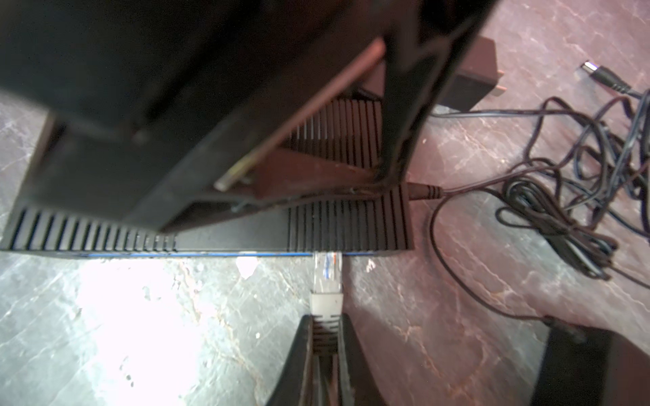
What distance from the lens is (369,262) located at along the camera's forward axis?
115mm

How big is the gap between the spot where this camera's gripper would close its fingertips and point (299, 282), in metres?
0.020

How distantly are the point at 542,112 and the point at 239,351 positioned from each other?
23.6cm

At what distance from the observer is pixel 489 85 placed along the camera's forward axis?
13.2cm

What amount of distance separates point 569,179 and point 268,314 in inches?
7.95

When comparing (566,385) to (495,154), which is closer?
(566,385)

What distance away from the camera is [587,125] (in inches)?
6.60

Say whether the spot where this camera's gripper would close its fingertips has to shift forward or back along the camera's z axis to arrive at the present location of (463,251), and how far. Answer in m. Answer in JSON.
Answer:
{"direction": "forward", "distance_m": 0.030}

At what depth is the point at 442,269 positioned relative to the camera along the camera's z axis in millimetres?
120

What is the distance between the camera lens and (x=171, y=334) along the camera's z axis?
0.310 feet

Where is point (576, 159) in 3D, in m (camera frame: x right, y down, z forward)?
(0.176, -0.024, 0.156)

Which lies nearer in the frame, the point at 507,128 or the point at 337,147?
the point at 337,147

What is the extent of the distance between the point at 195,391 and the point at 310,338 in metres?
0.054

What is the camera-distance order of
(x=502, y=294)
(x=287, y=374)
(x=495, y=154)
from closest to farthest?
(x=287, y=374) → (x=502, y=294) → (x=495, y=154)

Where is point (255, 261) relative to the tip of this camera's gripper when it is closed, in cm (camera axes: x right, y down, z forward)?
(-3.0, -2.2, 1.3)

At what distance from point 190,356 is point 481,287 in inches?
5.59

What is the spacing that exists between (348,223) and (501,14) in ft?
0.747

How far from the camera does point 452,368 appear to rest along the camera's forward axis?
0.352ft

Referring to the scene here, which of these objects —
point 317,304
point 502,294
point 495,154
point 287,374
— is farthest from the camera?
point 495,154

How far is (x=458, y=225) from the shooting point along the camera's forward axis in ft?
0.422

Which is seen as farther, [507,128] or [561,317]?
[507,128]

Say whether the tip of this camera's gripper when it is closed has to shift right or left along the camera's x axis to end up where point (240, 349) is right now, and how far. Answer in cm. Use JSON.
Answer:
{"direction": "left", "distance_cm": 3.3}

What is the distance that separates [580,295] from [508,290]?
0.045 meters

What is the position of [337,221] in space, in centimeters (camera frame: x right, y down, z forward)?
(0.7, 0.9, 9.0)

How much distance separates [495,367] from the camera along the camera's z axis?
11.1 centimetres

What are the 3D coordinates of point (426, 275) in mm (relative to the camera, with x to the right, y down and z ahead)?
(55, 38, 118)

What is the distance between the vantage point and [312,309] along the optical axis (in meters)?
0.090
